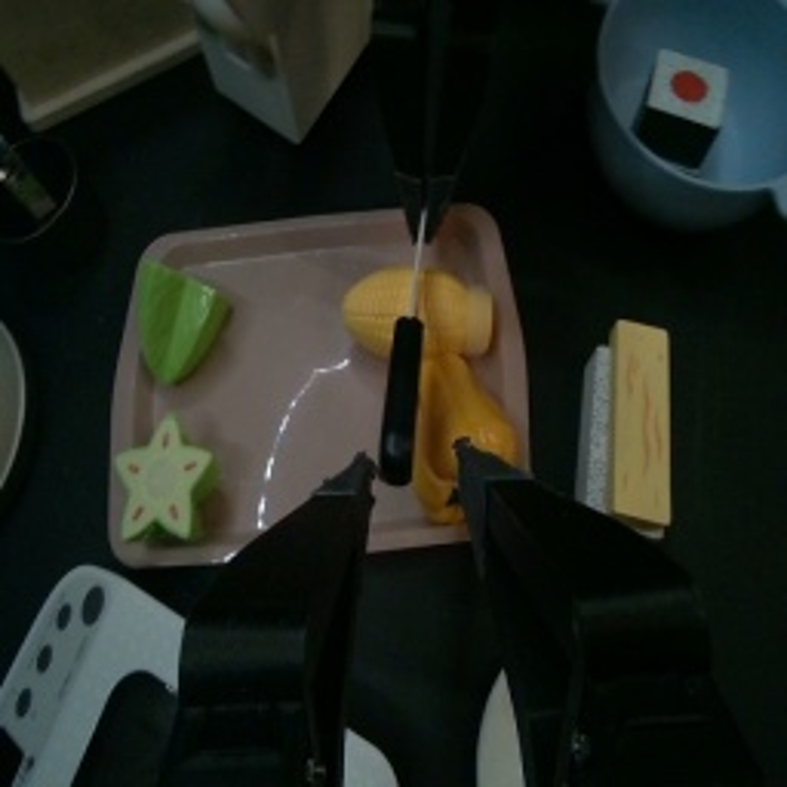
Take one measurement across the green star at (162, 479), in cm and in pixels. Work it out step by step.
Physical size ≈ 4.3 cm
Edge pixels: (121, 479), (216, 479)
Size in pixels = 216 - 121 = 95 px
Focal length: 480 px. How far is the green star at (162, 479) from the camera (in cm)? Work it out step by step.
Distance from the camera = focal length · physical size / size in pixels = 480 · 4.3 / 95 = 21.7 cm
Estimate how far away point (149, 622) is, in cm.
20.9
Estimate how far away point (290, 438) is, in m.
0.261
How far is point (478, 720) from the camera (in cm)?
22.5
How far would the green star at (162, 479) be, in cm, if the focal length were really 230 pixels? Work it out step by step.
Distance from the camera = focal length · physical size / size in pixels = 230 · 4.3 / 95 = 10.4 cm
